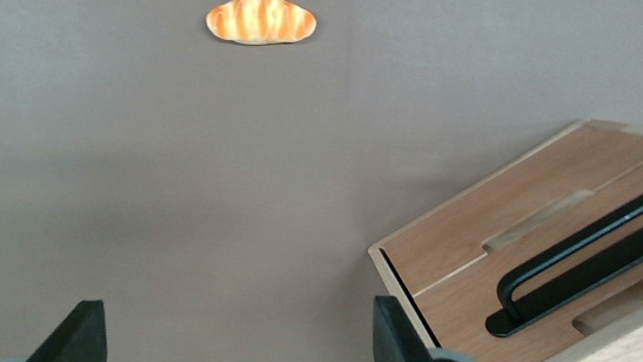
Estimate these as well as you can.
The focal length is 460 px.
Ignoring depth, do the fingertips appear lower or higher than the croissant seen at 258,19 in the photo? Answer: Lower
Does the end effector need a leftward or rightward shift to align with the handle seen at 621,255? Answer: Right
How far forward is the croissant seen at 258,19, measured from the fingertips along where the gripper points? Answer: 42.3cm
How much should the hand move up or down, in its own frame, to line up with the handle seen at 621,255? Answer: 6.7cm down
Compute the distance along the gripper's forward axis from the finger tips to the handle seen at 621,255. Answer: 17.4cm
